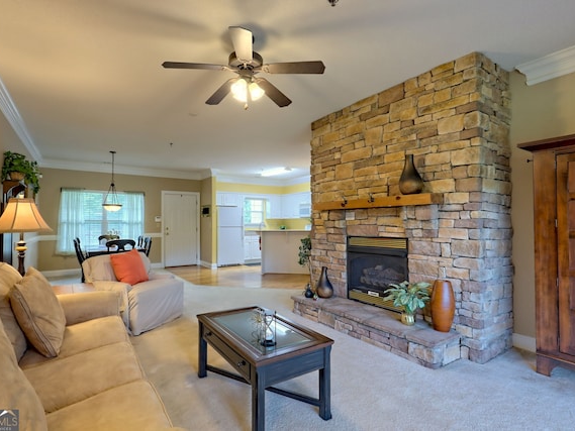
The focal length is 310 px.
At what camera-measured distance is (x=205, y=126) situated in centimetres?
445

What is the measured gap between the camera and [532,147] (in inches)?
95.8

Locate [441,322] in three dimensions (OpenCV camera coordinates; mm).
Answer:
(1304, 912, 2690)

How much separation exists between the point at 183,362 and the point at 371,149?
2.84 metres

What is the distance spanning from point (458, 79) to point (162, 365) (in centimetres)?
352

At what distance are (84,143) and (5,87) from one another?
2.31 meters

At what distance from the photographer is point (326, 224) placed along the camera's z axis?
13.3 feet

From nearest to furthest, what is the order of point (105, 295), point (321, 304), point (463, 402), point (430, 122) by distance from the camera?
point (463, 402) < point (105, 295) < point (430, 122) < point (321, 304)

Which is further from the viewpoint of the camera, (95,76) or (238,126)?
(238,126)

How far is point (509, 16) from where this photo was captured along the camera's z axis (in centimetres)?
220

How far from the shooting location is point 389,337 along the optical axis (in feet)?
9.28

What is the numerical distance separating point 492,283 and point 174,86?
3.51 m

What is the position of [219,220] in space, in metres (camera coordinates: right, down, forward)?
(-1.76, 0.13, 7.98)

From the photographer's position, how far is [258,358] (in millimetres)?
1639

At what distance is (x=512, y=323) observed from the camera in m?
2.99

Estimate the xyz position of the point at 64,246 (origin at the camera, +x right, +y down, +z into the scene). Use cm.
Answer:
(-493, 69, 668)

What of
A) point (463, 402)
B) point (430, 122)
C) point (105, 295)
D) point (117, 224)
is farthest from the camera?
point (117, 224)

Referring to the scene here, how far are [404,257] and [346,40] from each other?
6.79 ft

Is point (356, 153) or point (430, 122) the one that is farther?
point (356, 153)

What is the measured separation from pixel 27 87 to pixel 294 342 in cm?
364

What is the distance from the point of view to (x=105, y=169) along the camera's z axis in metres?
7.17

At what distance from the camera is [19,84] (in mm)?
3033

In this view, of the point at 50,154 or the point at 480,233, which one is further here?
the point at 50,154
